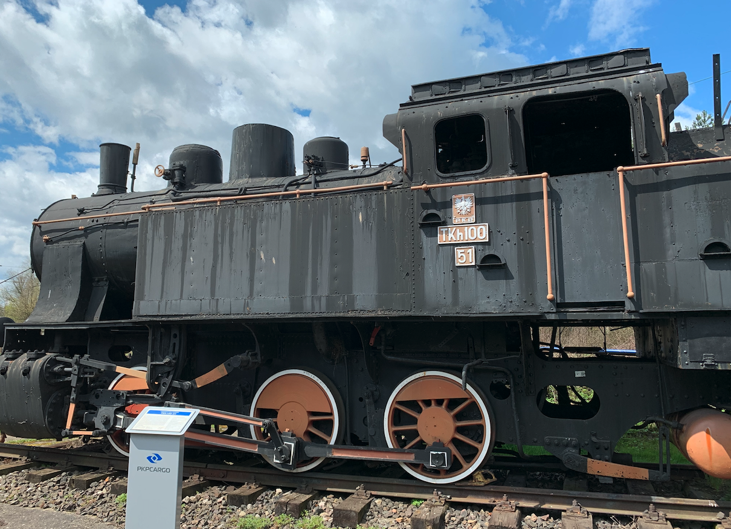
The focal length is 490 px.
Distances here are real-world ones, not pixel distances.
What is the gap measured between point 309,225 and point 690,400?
13.0ft

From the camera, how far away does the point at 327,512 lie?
4.75m

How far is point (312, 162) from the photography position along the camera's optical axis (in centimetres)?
639

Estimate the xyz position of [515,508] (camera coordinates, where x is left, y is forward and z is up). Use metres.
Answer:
(-1.38, 4.49, -2.24)

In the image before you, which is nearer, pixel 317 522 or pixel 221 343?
pixel 317 522

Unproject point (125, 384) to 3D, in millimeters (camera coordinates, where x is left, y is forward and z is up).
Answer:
(3055, 6227, -1533)

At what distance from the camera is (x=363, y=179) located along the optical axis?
584 cm

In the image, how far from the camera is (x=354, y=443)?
592 cm

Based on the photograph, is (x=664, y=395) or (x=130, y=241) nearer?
(x=664, y=395)

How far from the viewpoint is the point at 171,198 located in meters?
6.83

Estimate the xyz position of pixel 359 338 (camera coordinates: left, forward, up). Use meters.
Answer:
(0.07, 5.77, -0.87)

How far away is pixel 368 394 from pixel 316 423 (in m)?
0.86

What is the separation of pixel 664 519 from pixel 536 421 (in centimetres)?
125

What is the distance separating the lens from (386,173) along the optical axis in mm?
5742

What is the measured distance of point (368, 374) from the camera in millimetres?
5473

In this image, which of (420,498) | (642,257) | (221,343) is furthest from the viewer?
(221,343)

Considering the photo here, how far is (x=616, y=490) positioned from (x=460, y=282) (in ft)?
9.26

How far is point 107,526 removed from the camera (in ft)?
15.1

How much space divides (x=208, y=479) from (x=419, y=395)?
2651 millimetres

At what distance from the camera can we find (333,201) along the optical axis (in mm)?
5062

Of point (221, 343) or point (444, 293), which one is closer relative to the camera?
point (444, 293)

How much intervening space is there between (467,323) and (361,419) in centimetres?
165

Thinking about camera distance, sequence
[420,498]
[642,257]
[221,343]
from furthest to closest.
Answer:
1. [221,343]
2. [420,498]
3. [642,257]
